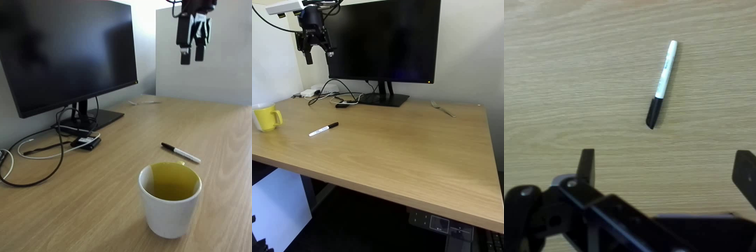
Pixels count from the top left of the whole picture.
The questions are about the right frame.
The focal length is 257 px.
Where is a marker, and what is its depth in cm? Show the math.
Pixel: (663, 84)
Endpoints: (649, 127), (676, 41)
Apparent size = sqrt((676 - 649)^2 + (127 - 41)^2) = 90 px
Real size ≈ 13.7 cm
Depth = focal length * real size / apparent size = 257 * 13.7 / 90 = 39.1 cm
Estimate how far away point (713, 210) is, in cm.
48.2
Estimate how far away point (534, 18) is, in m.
0.369
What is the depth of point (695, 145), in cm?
43.9
